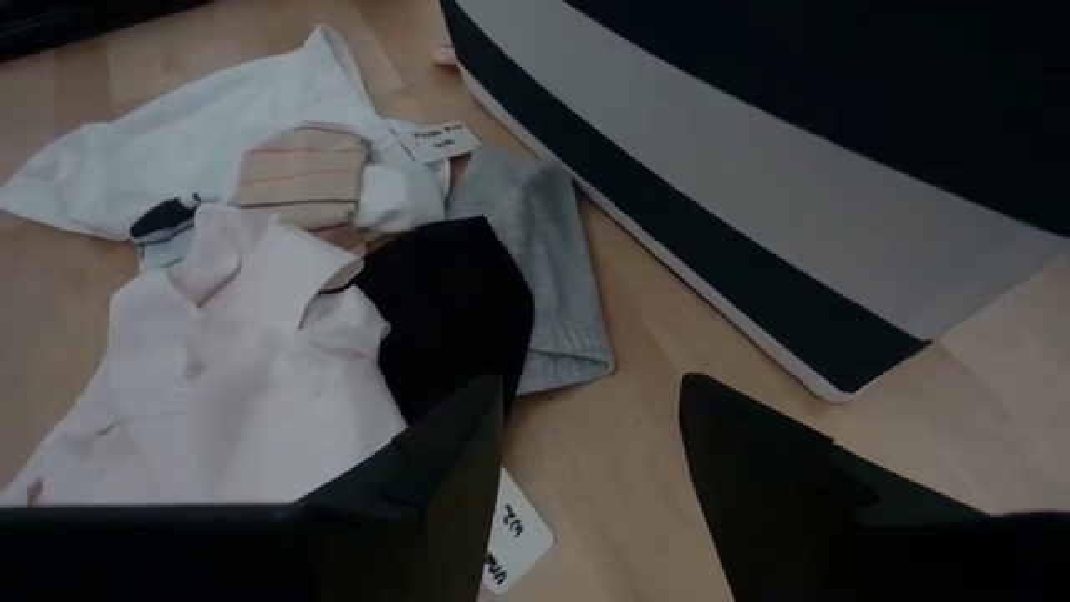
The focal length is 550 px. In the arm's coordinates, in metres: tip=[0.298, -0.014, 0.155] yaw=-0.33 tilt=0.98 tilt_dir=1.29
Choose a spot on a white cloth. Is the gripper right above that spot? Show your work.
White cloth: at (151, 158)
Going straight down, the gripper lands at: (588, 555)
Gap right in the image ≈ -0.289 m
Gap up in the image ≈ 0.251 m
Image right, in the arm's axes = (cos(yaw), sin(yaw)) = (cos(-0.33), sin(-0.33)) = (0.946, -0.324)
Image up, in the arm's axes = (-sin(yaw), cos(yaw)) = (0.324, 0.946)
Move = gap right · image right + gap up · image up = -0.289 · (0.946, -0.324) + 0.251 · (0.324, 0.946) = (-0.192, 0.331) m
Target = tip + move = (0.298, -0.014) + (-0.192, 0.331) = (0.106, 0.317) m
Distance to move = √((-0.192)² + 0.331²) = 0.383 m
Lined up (within 0.02 m)? 0.383 ≥ 0.02, so no
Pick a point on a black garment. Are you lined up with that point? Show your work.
Black garment: at (440, 278)
Going straight down, the gripper lands at: (588, 555)
Gap right in the image ≈ -0.066 m
Gap up in the image ≈ 0.120 m
Image right, in the arm's axes = (cos(yaw), sin(yaw)) = (cos(-0.33), sin(-0.33)) = (0.946, -0.324)
Image up, in the arm's axes = (-sin(yaw), cos(yaw)) = (0.324, 0.946)
Move = gap right · image right + gap up · image up = -0.066 · (0.946, -0.324) + 0.120 · (0.324, 0.946) = (-0.024, 0.135) m
Target = tip + move = (0.298, -0.014) + (-0.024, 0.135) = (0.274, 0.121) m
Distance to move = √((-0.024)² + 0.135²) = 0.137 m
Lined up (within 0.02 m)? 0.137 ≥ 0.02, so no
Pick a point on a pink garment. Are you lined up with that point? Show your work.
Pink garment: at (236, 407)
Going straight down, the gripper lands at: (588, 555)
Gap right in the image ≈ -0.148 m
Gap up in the image ≈ 0.051 m
Image right, in the arm's axes = (cos(yaw), sin(yaw)) = (cos(-0.33), sin(-0.33)) = (0.946, -0.324)
Image up, in the arm's axes = (-sin(yaw), cos(yaw)) = (0.324, 0.946)
Move = gap right · image right + gap up · image up = -0.148 · (0.946, -0.324) + 0.051 · (0.324, 0.946) = (-0.123, 0.096) m
Target = tip + move = (0.298, -0.014) + (-0.123, 0.096) = (0.175, 0.082) m
Distance to move = √((-0.123)² + 0.096²) = 0.156 m
Lined up (within 0.02 m)? 0.156 ≥ 0.02, so no
